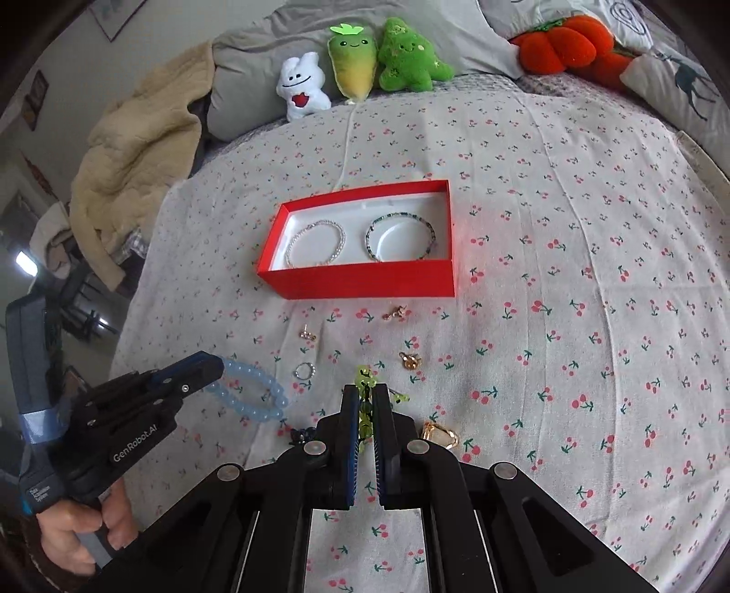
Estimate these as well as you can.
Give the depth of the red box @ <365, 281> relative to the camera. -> About 237 mm
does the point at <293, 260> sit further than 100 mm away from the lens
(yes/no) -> Yes
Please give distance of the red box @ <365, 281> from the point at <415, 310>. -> About 51 mm
